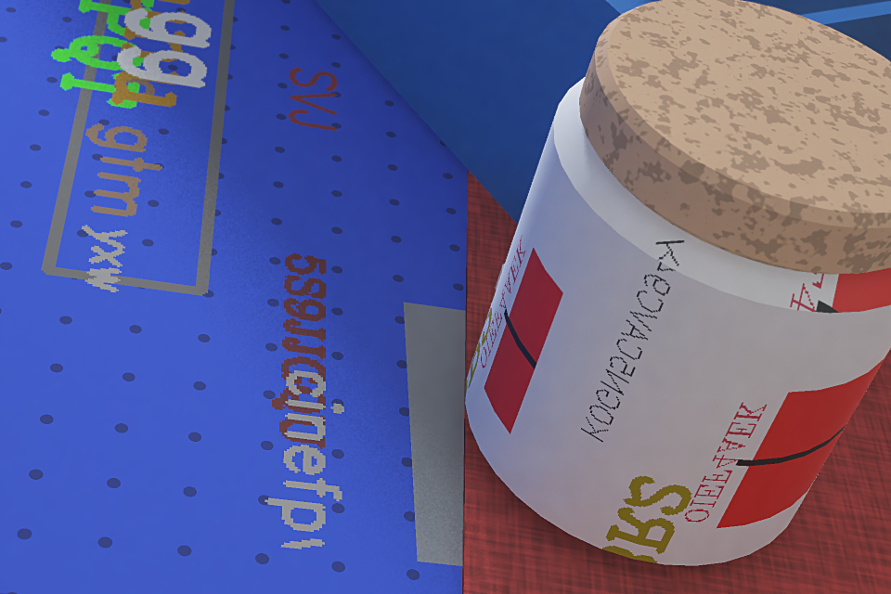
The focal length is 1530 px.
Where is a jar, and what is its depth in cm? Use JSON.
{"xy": [692, 282], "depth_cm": 28.7}
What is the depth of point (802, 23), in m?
0.332
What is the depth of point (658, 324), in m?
0.296
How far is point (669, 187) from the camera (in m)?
0.284
